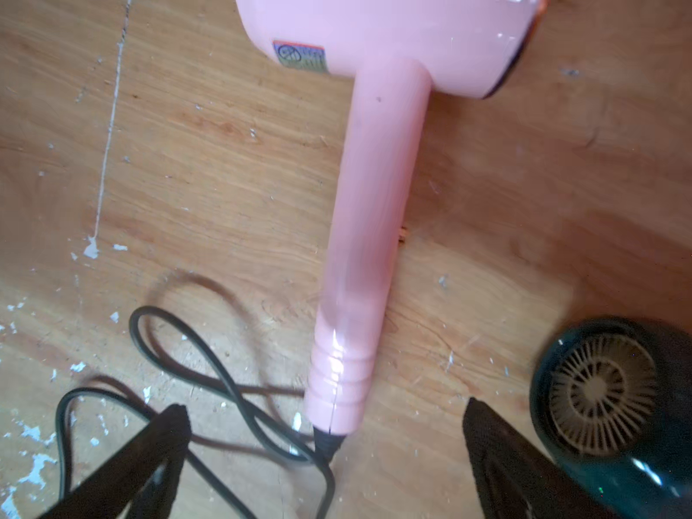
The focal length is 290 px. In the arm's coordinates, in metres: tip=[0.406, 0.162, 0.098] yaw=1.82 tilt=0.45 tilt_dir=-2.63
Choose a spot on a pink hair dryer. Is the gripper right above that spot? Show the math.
Pink hair dryer: pixel (375, 202)
Going straight down, the gripper lands at: (340, 363)
Gap right in the image ≈ 0.016 m
Gap up in the image ≈ 0.070 m
Image right, in the arm's axes = (cos(yaw), sin(yaw)) = (cos(1.82), sin(1.82)) = (-0.247, 0.969)
Image up, in the arm's axes = (-sin(yaw), cos(yaw)) = (-0.969, -0.247)
Move = gap right · image right + gap up · image up = 0.016 · (-0.247, 0.969) + 0.070 · (-0.969, -0.247) = (-0.072, -0.002) m
Target = tip + move = (0.406, 0.162) + (-0.072, -0.002) = (0.334, 0.160) m
Length of the move = √((-0.072)² + (-0.002)²) = 0.072 m
Lined up (within 0.02 m)? 0.072 ≥ 0.02, so no
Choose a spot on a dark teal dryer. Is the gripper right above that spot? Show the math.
Dark teal dryer: pixel (622, 405)
Going straight down, the gripper lands at: (340, 363)
Gap right in the image ≈ 0.112 m
Gap up in the image ≈ -0.006 m
Image right, in the arm's axes = (cos(yaw), sin(yaw)) = (cos(1.82), sin(1.82)) = (-0.247, 0.969)
Image up, in the arm's axes = (-sin(yaw), cos(yaw)) = (-0.969, -0.247)
Move = gap right · image right + gap up · image up = 0.112 · (-0.247, 0.969) + (-0.006) · (-0.969, -0.247) = (-0.022, 0.110) m
Target = tip + move = (0.406, 0.162) + (-0.022, 0.110) = (0.384, 0.272) m
Length of the move = √((-0.022)² + 0.110²) = 0.112 m
Lined up (within 0.02 m)? 0.112 ≥ 0.02, so no
